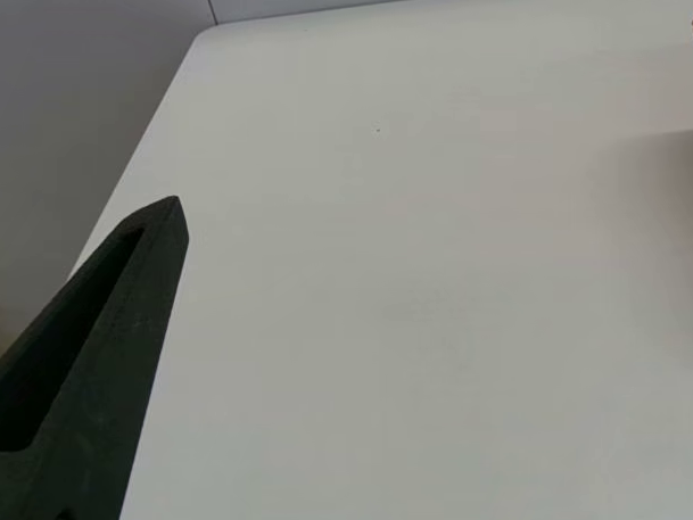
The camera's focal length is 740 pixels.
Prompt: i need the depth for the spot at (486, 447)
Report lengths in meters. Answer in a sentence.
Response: The distance from the camera to the spot at (486, 447) is 0.331 m.

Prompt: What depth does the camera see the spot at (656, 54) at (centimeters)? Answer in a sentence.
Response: The spot at (656, 54) appears at a camera distance of 56.0 cm.

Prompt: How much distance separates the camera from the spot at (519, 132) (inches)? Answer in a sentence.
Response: In camera coordinates, the spot at (519, 132) has a depth of 20.1 in.

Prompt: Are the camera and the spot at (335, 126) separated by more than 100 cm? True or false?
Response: false

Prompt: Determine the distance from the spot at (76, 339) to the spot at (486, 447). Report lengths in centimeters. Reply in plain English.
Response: Straight-line distance, the spot at (76, 339) to the spot at (486, 447): 26.7 cm.

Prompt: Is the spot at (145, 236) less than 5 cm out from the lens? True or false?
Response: false

